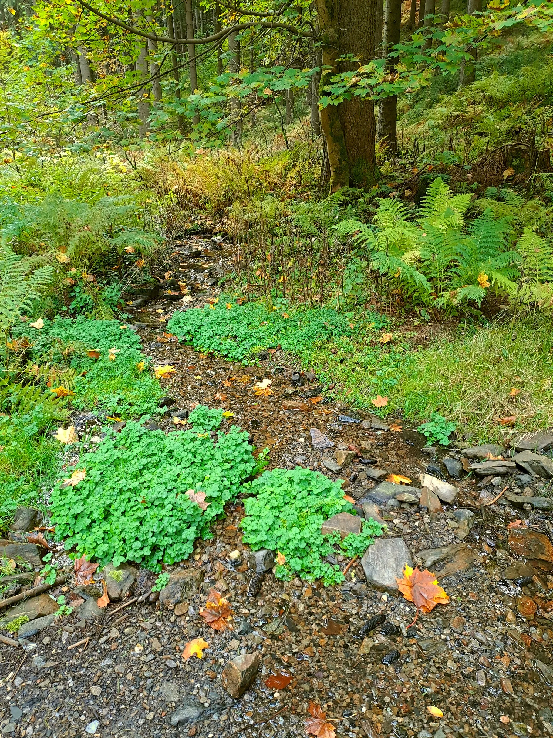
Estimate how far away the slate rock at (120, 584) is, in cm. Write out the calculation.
Edges: (111, 563), (111, 601)
Real span ≈ 22.6 cm
Span in pixels = 601 - 563 = 38 px
Focal length ≈ 430 px
Depth = focal length · real span / span in pixels = 430 · 22.6 / 38 = 255.7 cm
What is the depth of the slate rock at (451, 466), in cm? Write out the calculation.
Edges: (447, 457), (459, 479)
Real span ≈ 18.6 cm
Span in pixels = √((459 - 447)² + (479 - 457)²) = 25 px
Depth = focal length · real span / span in pixels = 430 · 18.6 / 25 = 319.9 cm
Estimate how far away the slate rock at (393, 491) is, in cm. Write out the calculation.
Edges: (363, 497), (420, 489)
Real span ≈ 41.5 cm
Span in pixels = √((420 - 363)² + (497 - 489)²) = 58 px
Depth = focal length · real span / span in pixels = 430 · 41.5 / 58 = 307.7 cm
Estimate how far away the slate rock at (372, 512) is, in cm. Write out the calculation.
Edges: (369, 500), (381, 524)
Real span ≈ 18.2 cm
Span in pixels = √((381 - 369)² + (524 - 500)²) = 27 px
Depth = focal length · real span / span in pixels = 430 · 18.2 / 27 = 289.9 cm
